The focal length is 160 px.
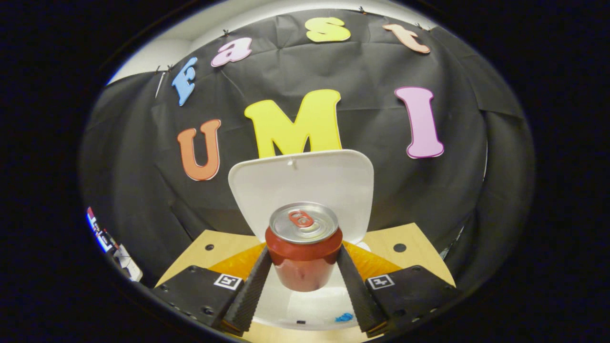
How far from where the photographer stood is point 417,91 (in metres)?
0.35

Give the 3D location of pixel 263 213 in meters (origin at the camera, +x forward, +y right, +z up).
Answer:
(0.216, -0.066, -0.062)

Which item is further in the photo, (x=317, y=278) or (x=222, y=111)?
(x=222, y=111)

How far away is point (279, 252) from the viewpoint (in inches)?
4.02

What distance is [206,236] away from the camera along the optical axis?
2.178 feet

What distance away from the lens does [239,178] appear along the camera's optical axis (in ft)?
0.62

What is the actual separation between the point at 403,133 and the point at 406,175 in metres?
0.18

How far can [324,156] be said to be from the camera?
16.9 centimetres

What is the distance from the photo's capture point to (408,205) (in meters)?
0.54

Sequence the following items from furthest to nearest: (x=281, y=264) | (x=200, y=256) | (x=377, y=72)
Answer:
(x=200, y=256), (x=377, y=72), (x=281, y=264)

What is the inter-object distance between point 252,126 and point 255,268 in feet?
1.81

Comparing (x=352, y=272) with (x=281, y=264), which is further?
(x=281, y=264)

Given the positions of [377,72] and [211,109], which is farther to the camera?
[211,109]

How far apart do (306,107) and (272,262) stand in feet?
1.66

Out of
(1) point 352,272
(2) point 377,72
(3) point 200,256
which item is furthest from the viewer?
(3) point 200,256

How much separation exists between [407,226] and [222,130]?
97.7 centimetres

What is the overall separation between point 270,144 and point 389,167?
439 mm

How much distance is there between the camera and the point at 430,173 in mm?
454

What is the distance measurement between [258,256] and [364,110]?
53.1 centimetres

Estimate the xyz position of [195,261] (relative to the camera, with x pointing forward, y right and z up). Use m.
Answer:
(0.456, -0.534, -0.459)

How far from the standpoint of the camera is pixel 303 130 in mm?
502

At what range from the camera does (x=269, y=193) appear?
200 mm

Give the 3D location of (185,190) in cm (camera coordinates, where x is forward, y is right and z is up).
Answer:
(64.1, -68.1, -8.8)
